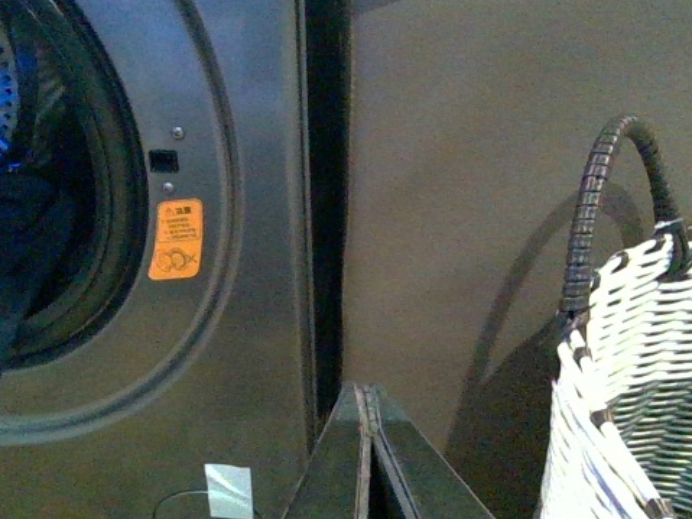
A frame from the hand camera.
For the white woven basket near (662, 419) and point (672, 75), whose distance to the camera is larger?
The white woven basket near (662, 419), it's more distant.

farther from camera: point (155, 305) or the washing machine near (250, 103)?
Point (155, 305), it's more distant.

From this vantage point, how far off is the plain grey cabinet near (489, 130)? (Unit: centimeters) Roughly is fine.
That's 36 centimeters.

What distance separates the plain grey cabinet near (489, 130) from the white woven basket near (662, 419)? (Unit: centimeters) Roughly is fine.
Roughly 27 centimeters.

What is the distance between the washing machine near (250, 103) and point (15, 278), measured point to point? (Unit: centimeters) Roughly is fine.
25 centimeters or so.

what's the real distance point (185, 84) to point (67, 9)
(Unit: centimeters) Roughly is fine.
Around 8 centimeters, point to point.

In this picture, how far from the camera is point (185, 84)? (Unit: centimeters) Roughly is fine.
Depth: 33 centimeters.

